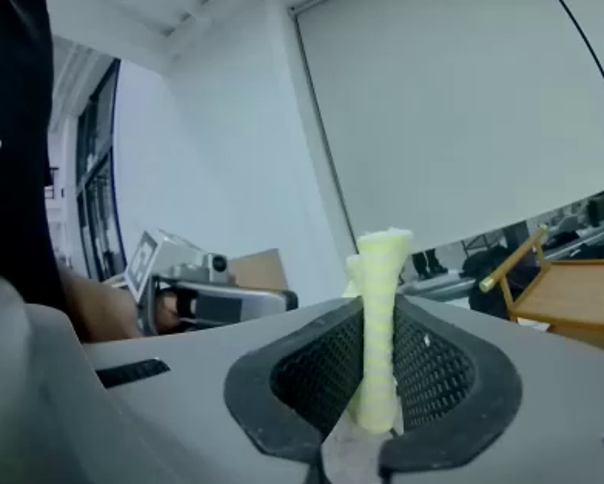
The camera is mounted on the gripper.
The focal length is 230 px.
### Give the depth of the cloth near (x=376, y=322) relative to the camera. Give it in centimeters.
10.2

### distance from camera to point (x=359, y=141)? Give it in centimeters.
114.8

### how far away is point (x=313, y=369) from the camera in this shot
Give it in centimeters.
7.8

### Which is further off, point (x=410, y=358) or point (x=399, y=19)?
point (x=399, y=19)

